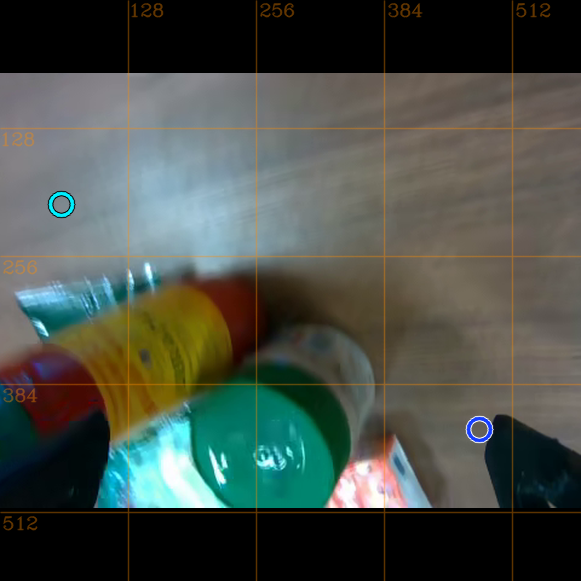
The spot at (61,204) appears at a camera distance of 28.0 cm.
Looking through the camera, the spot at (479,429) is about 20.3 cm away.
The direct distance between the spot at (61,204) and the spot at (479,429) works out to 30.4 cm.
